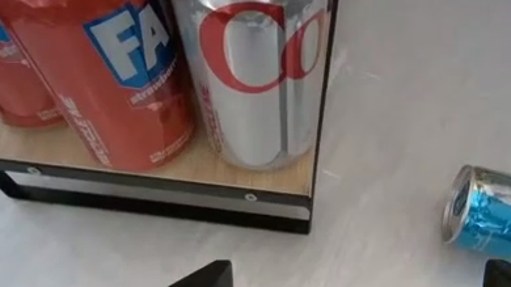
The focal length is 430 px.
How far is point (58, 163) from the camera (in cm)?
24.0
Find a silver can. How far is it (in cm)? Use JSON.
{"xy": [252, 17], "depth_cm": 15.5}
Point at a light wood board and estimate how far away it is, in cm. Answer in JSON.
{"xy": [51, 146], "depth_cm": 24.5}
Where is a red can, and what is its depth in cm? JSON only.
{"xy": [80, 11], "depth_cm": 15.1}
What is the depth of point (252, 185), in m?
0.242
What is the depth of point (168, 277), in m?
0.261
